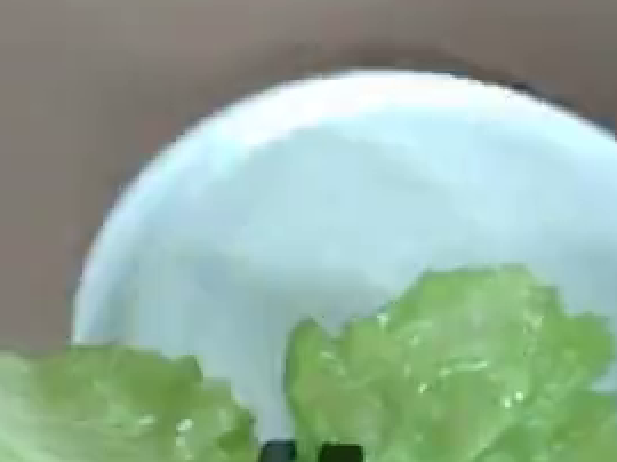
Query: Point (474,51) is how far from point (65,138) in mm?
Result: 119 millimeters
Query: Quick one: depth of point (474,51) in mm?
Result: 221 millimeters
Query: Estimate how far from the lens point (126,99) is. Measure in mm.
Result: 249 millimeters
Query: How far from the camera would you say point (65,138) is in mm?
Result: 258 millimeters
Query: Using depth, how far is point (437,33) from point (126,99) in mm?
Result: 88 millimeters
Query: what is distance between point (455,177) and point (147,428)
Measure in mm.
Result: 101 millimeters
